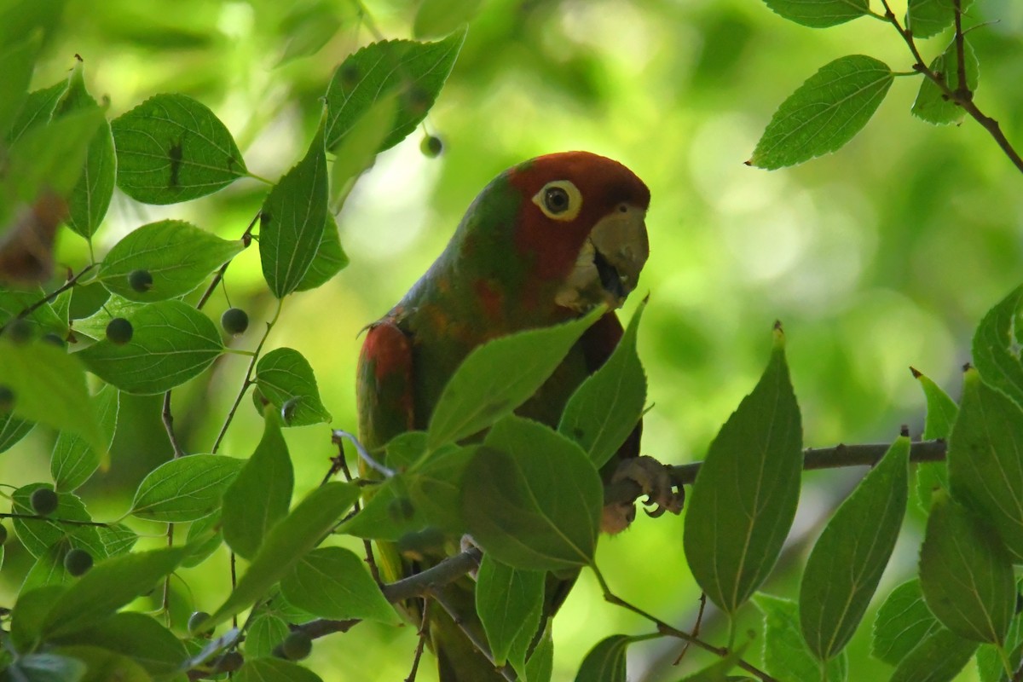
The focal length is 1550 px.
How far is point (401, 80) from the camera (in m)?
0.523
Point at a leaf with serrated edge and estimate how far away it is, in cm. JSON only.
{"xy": [746, 491], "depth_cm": 43.8}
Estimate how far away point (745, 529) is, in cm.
44.1
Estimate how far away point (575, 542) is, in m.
0.444
